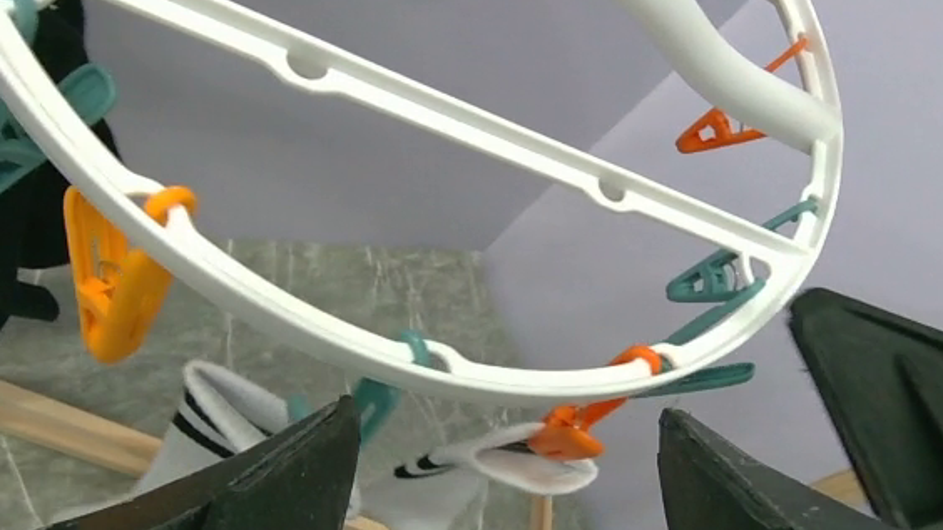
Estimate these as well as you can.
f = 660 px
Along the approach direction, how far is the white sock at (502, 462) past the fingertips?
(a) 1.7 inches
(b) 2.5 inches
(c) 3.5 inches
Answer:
a
